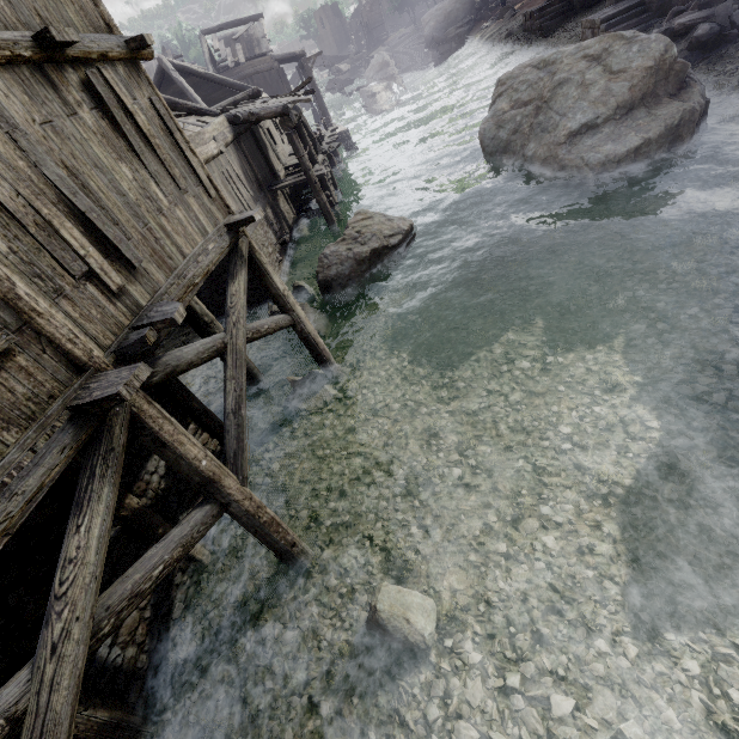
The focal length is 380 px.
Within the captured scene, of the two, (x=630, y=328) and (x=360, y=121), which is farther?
(x=360, y=121)

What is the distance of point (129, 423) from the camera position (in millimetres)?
4129

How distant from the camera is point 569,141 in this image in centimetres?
1291

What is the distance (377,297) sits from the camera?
1254 centimetres

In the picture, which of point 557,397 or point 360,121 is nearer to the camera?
point 557,397

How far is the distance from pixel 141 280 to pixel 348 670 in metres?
5.97

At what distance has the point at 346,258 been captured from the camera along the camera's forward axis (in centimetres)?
1233

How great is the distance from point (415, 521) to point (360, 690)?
244 cm

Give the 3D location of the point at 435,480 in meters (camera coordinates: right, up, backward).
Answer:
(1.22, -2.04, -7.05)

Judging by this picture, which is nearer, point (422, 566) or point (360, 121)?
point (422, 566)

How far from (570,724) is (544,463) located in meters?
3.41

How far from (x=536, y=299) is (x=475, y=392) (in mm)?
3415

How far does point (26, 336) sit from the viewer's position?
345 centimetres

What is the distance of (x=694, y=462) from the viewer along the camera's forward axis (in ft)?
19.0

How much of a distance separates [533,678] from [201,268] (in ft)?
23.6

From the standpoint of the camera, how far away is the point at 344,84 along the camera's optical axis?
68.3 m

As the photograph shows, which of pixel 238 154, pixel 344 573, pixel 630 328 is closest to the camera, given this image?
pixel 344 573

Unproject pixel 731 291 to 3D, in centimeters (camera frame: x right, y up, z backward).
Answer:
(728, 158, -781)

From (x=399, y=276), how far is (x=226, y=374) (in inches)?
323

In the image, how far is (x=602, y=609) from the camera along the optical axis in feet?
16.2

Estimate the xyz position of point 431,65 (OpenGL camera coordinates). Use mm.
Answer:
(7433, 36826, -46763)

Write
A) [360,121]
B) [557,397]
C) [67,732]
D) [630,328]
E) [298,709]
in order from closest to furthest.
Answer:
[67,732] → [298,709] → [557,397] → [630,328] → [360,121]

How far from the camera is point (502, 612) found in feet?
17.3
